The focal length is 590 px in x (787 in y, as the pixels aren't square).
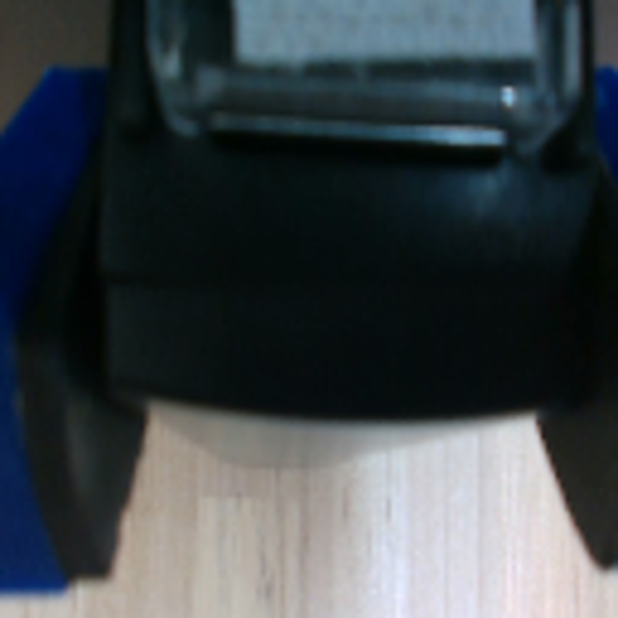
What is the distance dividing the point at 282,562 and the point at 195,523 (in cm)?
2.8

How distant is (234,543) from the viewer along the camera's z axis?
0.185 meters

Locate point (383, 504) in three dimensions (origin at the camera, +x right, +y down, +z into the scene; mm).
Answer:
(23, 47, 190)

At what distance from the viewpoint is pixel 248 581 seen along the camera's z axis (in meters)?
0.184

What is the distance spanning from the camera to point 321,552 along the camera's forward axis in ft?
0.611

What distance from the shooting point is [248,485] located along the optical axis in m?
0.187

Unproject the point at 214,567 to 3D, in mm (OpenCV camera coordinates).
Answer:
(-29, 60, 183)

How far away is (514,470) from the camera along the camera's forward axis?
0.639 ft

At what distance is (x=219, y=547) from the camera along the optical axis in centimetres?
18.4

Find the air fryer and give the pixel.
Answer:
(340, 267)

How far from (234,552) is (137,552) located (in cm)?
2.9

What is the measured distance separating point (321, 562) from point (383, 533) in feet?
0.069

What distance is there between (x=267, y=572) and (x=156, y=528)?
3.5 centimetres

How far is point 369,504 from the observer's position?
0.621 feet

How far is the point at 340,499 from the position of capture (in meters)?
0.189
